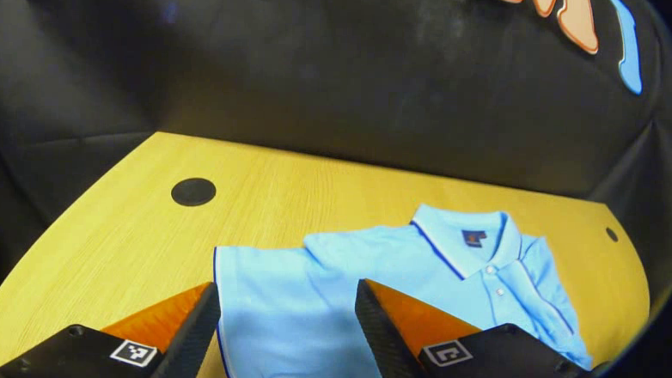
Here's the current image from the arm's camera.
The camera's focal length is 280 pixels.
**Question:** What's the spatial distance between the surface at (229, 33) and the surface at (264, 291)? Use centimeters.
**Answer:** 32.2 cm

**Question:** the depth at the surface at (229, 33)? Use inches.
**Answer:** The depth is 10.4 in.

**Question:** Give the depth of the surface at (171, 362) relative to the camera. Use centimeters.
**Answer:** It's roughly 6.5 cm from the lens.

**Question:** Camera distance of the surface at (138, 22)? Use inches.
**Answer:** Estimated at 9.0 in.

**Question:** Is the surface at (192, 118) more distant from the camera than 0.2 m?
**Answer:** Yep

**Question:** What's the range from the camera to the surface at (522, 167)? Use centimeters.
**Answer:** Its depth is about 40.8 cm.

